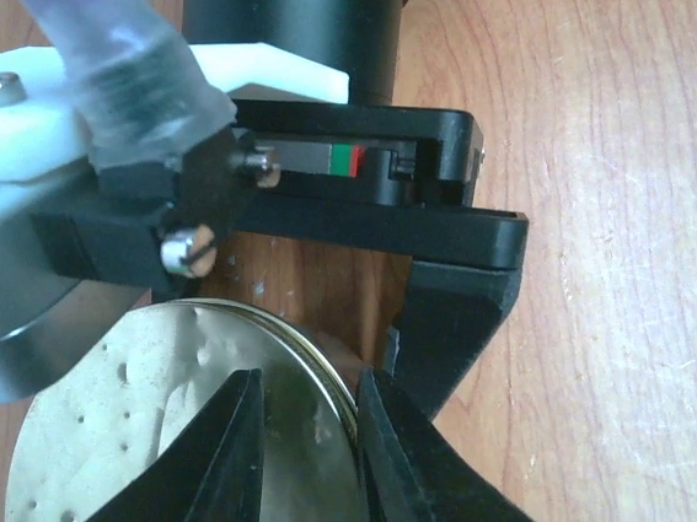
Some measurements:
gripper-frame offset to the lid @ x=96, y=429? Round it. Use a full sentence.
Answer: I can touch the lid @ x=96, y=429 with my fingertips by moving 0.05m left, 0.01m down and 0.01m forward.
